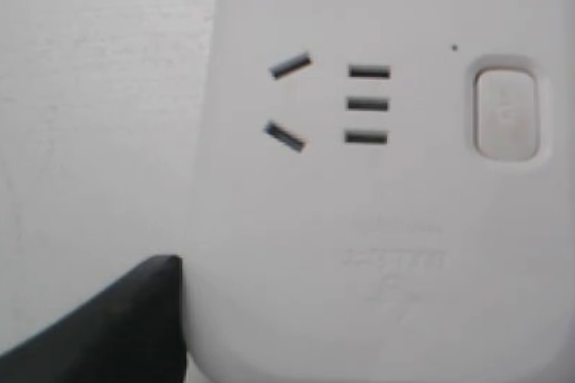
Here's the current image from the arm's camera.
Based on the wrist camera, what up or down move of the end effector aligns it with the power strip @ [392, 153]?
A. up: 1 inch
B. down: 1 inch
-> A
